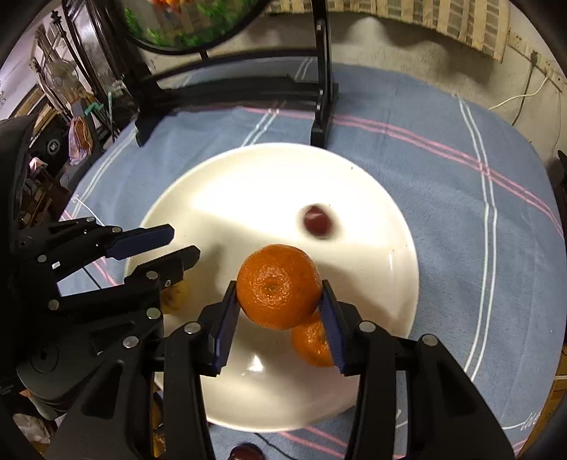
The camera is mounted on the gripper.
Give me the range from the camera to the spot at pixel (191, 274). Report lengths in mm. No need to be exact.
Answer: 192
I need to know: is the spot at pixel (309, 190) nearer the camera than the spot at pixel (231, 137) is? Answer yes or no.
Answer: yes
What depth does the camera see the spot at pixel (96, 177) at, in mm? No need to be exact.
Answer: 309
